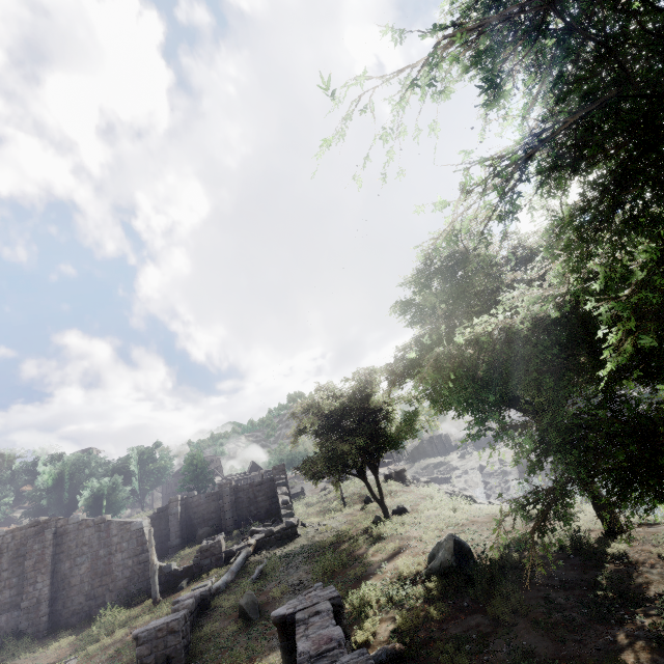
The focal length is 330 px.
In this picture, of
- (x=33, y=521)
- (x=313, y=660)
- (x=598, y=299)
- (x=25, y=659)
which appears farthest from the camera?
(x=33, y=521)

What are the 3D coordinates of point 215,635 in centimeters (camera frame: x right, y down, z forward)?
(-441, 1148, 1255)

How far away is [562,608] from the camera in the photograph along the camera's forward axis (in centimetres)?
786

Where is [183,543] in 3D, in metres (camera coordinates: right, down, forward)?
(-12.63, 17.91, 28.16)

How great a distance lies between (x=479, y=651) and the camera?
296 inches

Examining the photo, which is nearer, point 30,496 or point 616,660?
point 616,660

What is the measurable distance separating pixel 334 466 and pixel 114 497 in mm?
39782

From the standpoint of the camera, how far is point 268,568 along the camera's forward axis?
56.6ft

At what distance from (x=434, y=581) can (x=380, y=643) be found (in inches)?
96.8

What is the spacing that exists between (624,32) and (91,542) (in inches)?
1117

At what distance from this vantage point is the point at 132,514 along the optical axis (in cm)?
7762

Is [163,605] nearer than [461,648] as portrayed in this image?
No

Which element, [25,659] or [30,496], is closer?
[25,659]

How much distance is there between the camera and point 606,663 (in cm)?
583

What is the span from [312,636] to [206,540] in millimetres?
19264

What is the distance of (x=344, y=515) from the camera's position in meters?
25.8

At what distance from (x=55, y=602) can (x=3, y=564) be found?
3871mm

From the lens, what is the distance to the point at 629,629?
6.71 meters

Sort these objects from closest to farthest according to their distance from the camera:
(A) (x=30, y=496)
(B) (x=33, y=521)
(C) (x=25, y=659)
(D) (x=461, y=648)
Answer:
1. (D) (x=461, y=648)
2. (C) (x=25, y=659)
3. (B) (x=33, y=521)
4. (A) (x=30, y=496)

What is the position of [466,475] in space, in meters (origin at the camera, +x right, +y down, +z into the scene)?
(23.61, 25.25, 58.34)

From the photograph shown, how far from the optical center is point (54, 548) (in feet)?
64.8

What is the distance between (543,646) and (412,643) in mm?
3169

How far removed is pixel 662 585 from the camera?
8.10 m
